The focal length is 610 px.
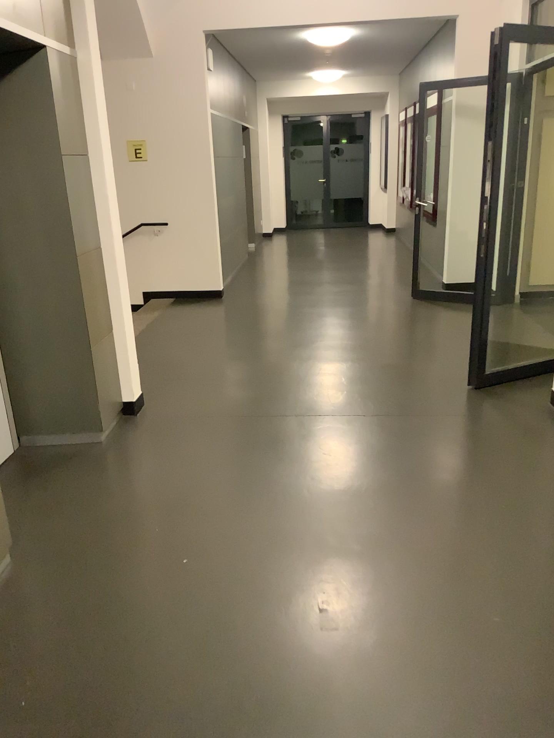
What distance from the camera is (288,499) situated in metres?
2.89

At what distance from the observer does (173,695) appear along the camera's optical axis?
1841 millimetres

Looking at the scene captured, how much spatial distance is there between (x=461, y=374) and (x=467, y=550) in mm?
2076

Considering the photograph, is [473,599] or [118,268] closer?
[473,599]

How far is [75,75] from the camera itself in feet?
10.3

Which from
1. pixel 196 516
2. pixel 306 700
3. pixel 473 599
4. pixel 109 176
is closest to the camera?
pixel 306 700

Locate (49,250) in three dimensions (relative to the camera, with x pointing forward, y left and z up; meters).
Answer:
(3.21, 1.19, 0.58)

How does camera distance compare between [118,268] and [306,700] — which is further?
[118,268]

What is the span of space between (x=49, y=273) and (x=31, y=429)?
93cm

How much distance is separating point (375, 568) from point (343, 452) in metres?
0.99

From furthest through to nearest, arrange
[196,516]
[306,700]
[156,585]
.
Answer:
[196,516] > [156,585] > [306,700]

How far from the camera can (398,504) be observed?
2797mm

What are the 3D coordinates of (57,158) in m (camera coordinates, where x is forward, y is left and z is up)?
(3.05, 1.09, 1.01)

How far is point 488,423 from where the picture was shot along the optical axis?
357 cm

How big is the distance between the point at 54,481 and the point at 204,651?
1.49m

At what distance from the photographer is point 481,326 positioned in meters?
4.11

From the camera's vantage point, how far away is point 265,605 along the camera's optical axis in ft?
7.20

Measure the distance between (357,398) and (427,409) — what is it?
18.3 inches

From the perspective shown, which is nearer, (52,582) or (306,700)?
(306,700)

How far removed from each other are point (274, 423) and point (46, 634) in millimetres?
1859

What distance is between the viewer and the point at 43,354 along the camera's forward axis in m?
3.39

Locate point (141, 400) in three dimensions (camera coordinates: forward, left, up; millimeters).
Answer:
(4105, 902, -267)

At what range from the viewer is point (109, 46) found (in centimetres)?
389
